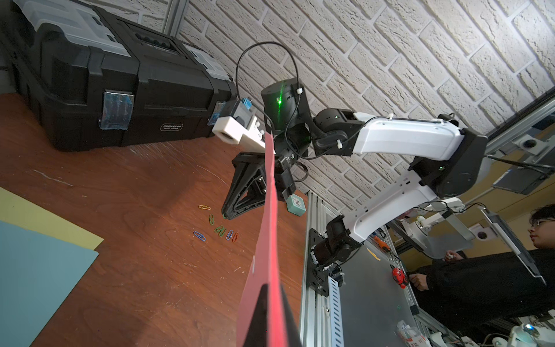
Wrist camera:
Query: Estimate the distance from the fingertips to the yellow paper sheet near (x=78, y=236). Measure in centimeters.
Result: Approximately 35.0 centimeters.
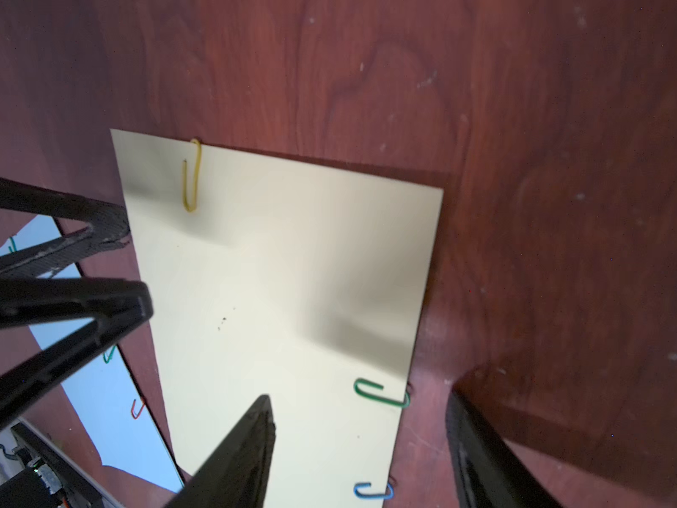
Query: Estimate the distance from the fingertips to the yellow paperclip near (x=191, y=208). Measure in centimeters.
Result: Approximately 10.1 centimeters.
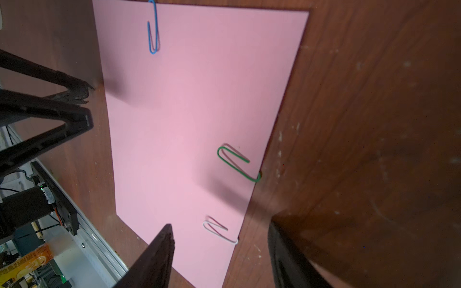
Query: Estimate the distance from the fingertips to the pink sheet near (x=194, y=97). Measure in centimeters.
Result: Approximately 7.8 centimeters.
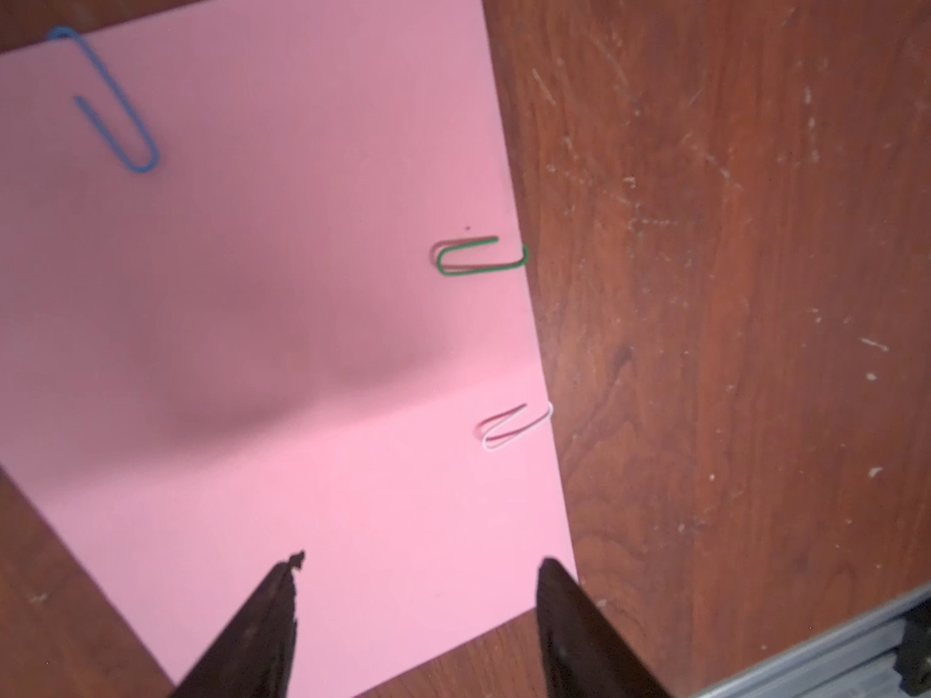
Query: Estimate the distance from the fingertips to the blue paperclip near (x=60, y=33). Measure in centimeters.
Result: Approximately 13.4 centimeters.
